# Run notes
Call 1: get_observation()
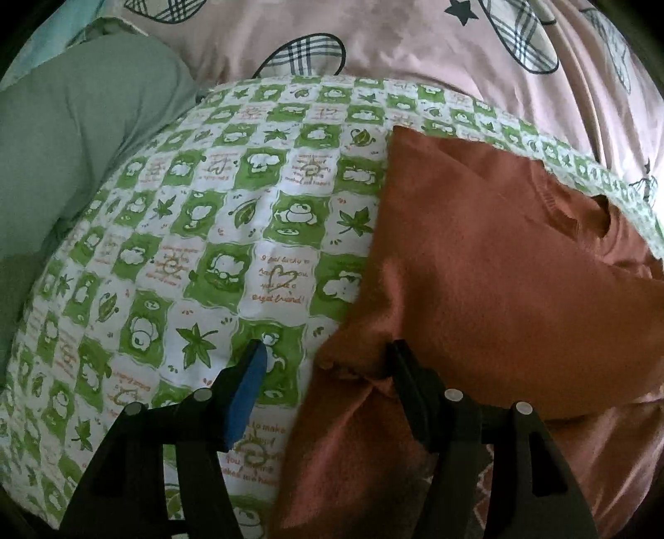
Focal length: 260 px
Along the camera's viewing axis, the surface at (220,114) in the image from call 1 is 9.2 inches out.
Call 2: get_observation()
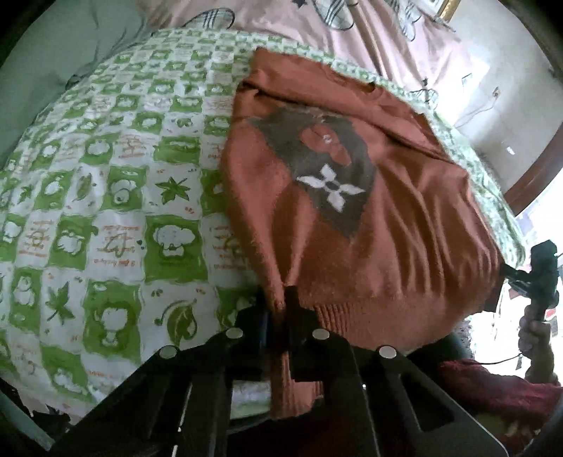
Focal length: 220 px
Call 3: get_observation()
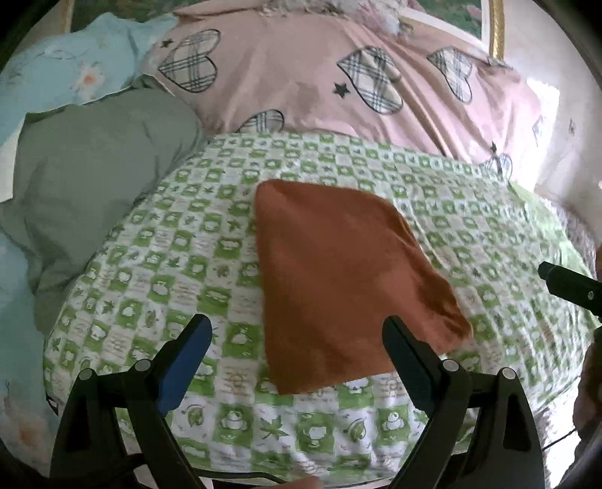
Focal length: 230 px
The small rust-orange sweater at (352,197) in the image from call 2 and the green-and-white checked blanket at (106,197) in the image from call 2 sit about 8.1 inches from each other.
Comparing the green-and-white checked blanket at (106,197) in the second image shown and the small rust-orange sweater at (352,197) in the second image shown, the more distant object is the small rust-orange sweater.
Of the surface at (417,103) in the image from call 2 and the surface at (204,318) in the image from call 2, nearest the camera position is the surface at (204,318) in the image from call 2.
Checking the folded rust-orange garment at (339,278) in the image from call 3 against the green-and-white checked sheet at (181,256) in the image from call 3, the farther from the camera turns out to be the green-and-white checked sheet.
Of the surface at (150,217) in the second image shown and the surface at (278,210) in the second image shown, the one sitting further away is the surface at (278,210) in the second image shown.
